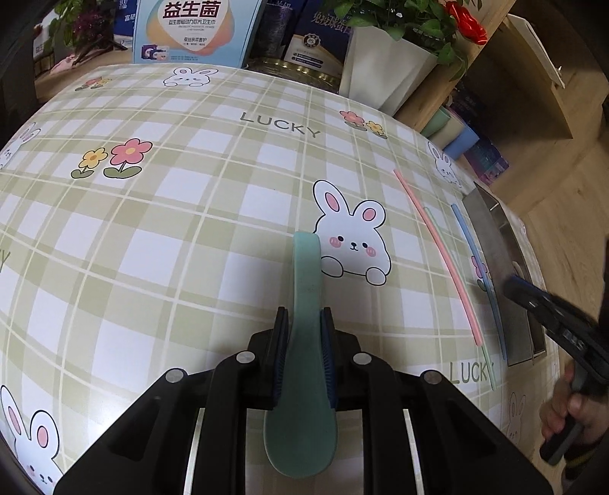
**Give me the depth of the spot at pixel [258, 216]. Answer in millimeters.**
160 mm.

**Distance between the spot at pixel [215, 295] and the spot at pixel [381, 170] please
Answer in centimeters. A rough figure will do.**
I get 23 cm.

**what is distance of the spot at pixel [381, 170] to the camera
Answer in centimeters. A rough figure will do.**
It's roughly 25 cm from the lens.

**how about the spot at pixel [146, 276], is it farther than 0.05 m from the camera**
Yep

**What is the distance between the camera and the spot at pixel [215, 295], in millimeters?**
Approximately 124 mm.

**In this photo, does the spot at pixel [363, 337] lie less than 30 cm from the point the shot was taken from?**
Yep

